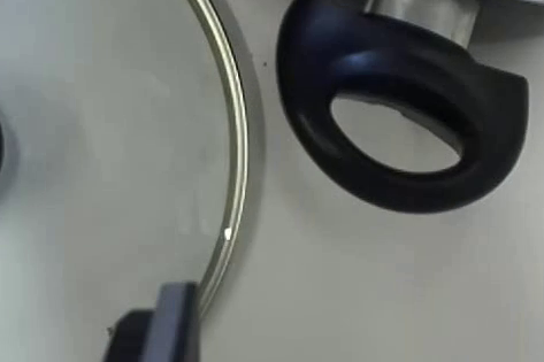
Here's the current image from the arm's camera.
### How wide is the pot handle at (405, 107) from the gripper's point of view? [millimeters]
about 76 millimeters

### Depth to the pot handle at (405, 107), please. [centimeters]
about 25.9 centimeters

